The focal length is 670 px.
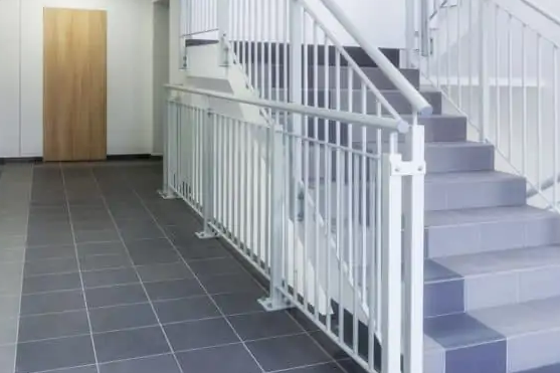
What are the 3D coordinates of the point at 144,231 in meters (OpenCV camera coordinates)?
(-0.90, 0.30, 4.57)

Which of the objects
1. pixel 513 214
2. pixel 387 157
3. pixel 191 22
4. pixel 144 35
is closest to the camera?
pixel 387 157

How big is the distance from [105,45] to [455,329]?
21.8 ft

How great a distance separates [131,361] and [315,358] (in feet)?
2.21

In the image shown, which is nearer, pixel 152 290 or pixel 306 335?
pixel 306 335

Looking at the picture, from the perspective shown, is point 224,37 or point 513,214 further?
point 224,37

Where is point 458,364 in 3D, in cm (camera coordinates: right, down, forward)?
(62, 62, 232)

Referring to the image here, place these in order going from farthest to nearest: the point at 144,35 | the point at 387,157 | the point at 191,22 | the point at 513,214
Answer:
the point at 144,35
the point at 191,22
the point at 513,214
the point at 387,157

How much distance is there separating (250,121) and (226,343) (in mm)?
1372

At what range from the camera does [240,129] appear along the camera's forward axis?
3.72 m

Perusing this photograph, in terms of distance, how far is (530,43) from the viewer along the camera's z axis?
428cm

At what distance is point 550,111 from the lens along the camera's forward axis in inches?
165

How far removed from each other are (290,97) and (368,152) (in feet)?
3.65

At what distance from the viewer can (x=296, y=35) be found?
3152 mm

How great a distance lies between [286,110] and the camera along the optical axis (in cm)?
287

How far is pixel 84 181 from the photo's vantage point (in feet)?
21.9

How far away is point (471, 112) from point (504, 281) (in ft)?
4.64

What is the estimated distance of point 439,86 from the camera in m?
4.15

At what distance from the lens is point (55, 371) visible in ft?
7.96

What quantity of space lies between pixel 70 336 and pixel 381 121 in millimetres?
1566

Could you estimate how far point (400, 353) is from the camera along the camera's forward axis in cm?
211

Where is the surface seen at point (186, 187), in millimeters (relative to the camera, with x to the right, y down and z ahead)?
(-746, 6, 5441)

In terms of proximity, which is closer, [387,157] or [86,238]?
[387,157]
